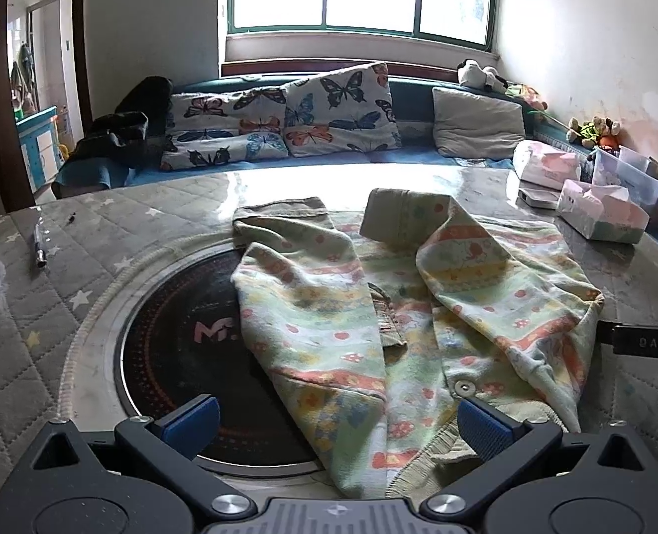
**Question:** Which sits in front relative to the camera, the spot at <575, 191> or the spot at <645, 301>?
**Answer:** the spot at <645, 301>

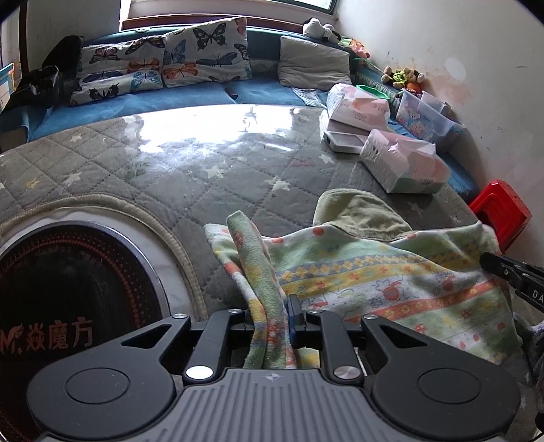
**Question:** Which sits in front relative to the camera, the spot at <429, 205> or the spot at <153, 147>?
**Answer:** the spot at <153, 147>

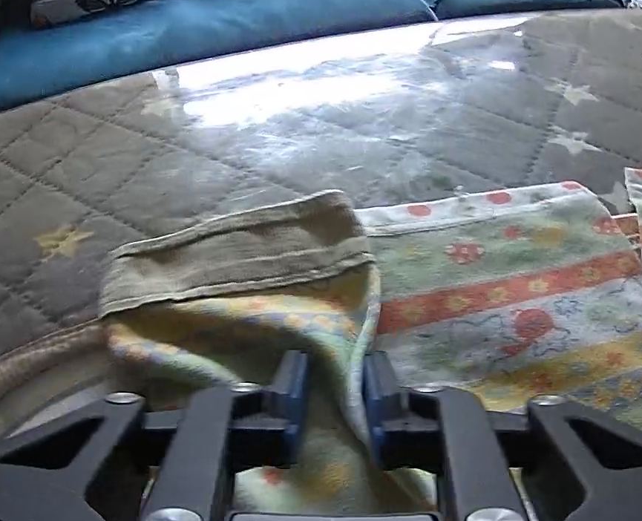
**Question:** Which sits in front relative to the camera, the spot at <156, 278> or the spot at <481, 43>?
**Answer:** the spot at <156, 278>

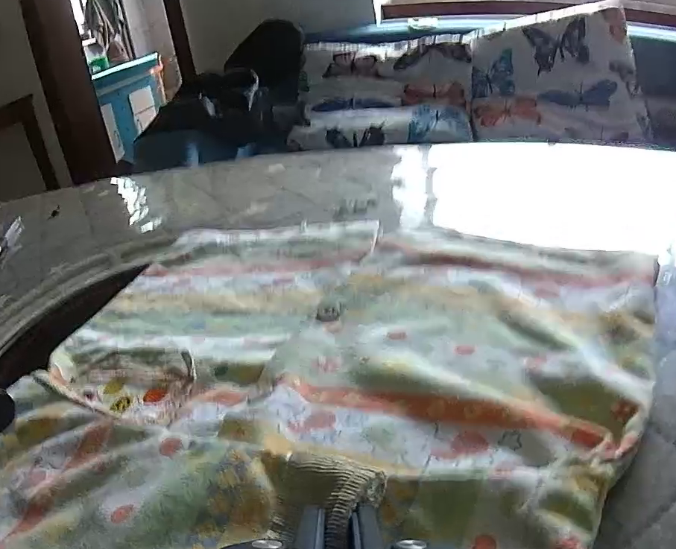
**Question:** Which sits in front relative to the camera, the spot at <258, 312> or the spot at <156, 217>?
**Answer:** the spot at <258, 312>

